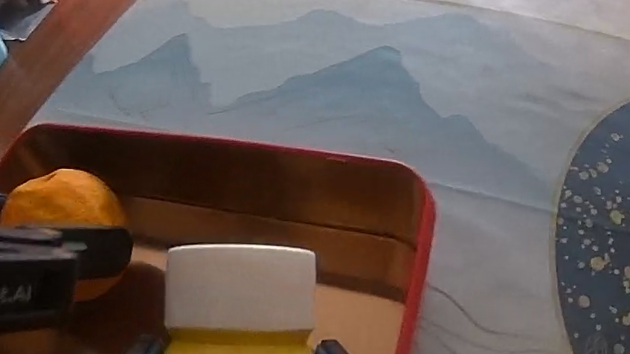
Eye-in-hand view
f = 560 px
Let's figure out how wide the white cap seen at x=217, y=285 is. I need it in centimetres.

1.9 cm

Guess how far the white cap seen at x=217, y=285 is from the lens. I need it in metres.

0.126 m

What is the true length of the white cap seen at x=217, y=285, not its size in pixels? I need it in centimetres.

3.6 cm

